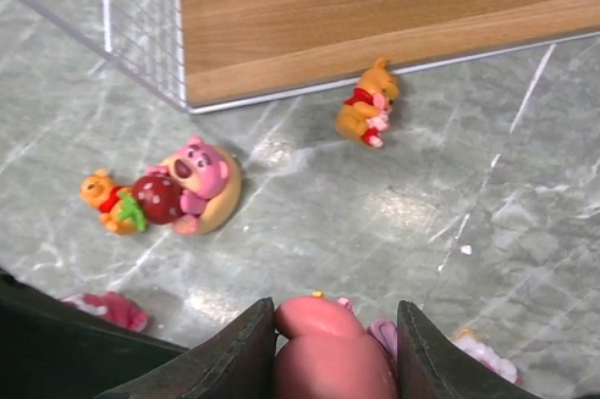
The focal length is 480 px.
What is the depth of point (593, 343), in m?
0.273
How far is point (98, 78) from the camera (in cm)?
34.9
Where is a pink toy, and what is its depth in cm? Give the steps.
Pixel: (114, 308)
Edges: (80, 294), (147, 321)
Span in pixels = √((147 - 80)² + (321 - 294)²) = 72 px
Real span ≈ 4.6 cm
Distance from the camera = focal length · real span / span in pixels = 480 · 4.6 / 72 = 30.7 cm
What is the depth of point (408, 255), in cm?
29.7
